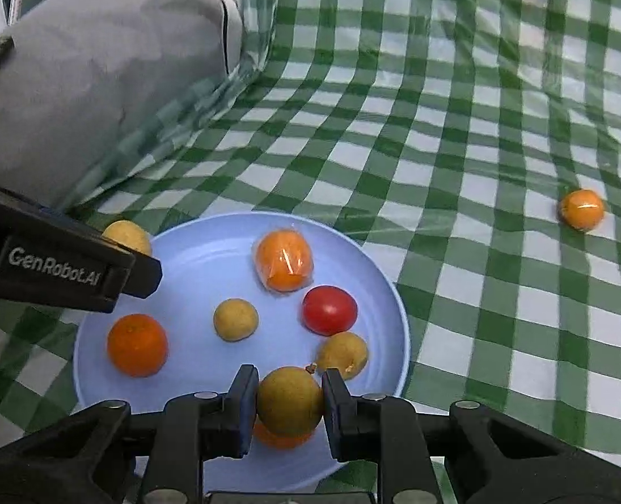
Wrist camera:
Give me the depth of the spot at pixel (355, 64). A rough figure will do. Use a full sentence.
Measured from the camera, the spot at pixel (355, 64) is 502 mm away.
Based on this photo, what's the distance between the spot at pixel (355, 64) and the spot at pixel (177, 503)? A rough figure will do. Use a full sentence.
The estimated distance from the spot at pixel (177, 503) to the spot at pixel (355, 64) is 533 mm.
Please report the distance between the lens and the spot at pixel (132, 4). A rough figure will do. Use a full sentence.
The distance from the camera to the spot at pixel (132, 4) is 354 mm.
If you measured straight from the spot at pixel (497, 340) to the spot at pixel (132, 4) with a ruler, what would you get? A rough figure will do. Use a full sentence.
The spot at pixel (132, 4) lies at a distance from the spot at pixel (497, 340) of about 445 mm.
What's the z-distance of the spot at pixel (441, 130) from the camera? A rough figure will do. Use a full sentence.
The camera's distance to the spot at pixel (441, 130) comes out to 420 mm.
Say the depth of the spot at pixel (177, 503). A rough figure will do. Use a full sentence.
Measured from the camera, the spot at pixel (177, 503) is 53 mm away.
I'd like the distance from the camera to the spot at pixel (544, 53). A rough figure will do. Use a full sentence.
In this image, the depth of the spot at pixel (544, 53) is roughly 428 mm.
